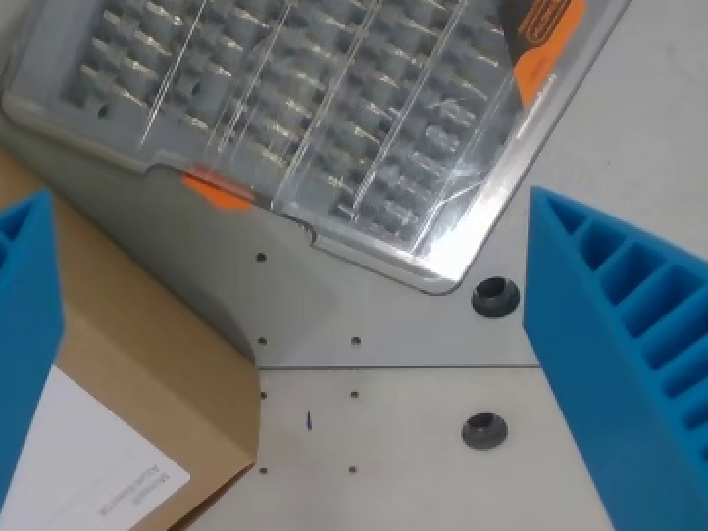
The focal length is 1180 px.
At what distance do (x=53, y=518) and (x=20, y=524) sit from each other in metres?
0.012

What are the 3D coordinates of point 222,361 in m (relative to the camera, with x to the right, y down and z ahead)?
(-0.048, 0.035, 0.435)

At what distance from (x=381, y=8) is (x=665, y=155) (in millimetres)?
122

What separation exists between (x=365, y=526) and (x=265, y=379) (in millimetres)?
83

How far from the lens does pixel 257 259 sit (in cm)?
43.9

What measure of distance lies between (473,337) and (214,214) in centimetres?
11.1

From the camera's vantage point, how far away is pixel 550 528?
50.4 cm

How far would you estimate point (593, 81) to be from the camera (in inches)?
16.30

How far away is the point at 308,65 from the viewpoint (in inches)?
15.16

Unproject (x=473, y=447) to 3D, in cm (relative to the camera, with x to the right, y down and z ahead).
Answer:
(4.8, 7.3, 48.3)

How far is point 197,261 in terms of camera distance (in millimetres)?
437

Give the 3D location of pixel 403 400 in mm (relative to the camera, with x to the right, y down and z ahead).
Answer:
(19, 53, 470)

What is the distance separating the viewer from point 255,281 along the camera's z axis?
17.41 inches

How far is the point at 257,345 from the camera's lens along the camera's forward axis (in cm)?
45.5

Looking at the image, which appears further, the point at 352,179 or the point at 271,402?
the point at 271,402

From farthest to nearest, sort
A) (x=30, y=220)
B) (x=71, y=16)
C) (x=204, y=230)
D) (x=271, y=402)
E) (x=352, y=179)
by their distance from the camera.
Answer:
(x=271, y=402) → (x=204, y=230) → (x=352, y=179) → (x=71, y=16) → (x=30, y=220)

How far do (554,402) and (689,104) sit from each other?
128mm

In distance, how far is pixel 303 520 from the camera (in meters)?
0.495

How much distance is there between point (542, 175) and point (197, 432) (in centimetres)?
15.2

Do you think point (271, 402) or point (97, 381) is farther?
point (271, 402)

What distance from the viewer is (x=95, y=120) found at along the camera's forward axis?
39.1 centimetres

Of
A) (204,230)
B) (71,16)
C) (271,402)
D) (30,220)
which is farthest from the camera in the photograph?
(271,402)

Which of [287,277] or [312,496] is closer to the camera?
[287,277]
